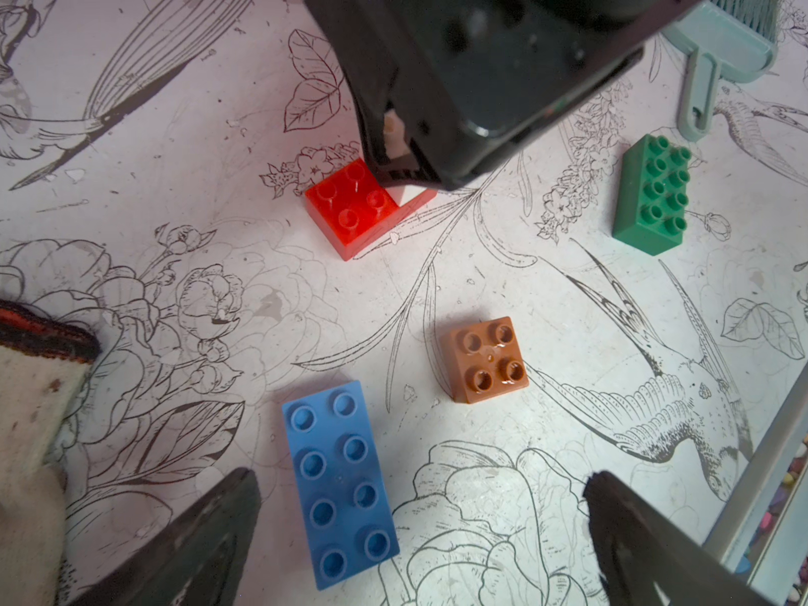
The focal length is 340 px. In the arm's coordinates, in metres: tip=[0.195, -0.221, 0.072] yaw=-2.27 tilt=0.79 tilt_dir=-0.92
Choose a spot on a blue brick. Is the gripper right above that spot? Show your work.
Blue brick: pixel (347, 516)
Going straight down, the gripper lands at: (393, 458)
Offset right in the image: about -0.020 m
Offset up in the image: about -0.017 m
Image right, in the arm's axes = (cos(yaw), sin(yaw)) = (cos(-2.27), sin(-2.27)) = (-0.644, -0.765)
Image up, in the arm's axes = (-sin(yaw), cos(yaw)) = (0.765, -0.644)
Move = offset right * image right + offset up * image up = -0.020 * (-0.644, -0.765) + (-0.017) * (0.765, -0.644) = (0.000, 0.026) m
Target = tip + move = (0.195, -0.221) + (0.000, 0.026) = (0.195, -0.195) m
Length of the move = sqrt(0.000^2 + 0.026^2) = 0.026 m
Lined up (within 0.02 m)? 0.026 >= 0.02, so no
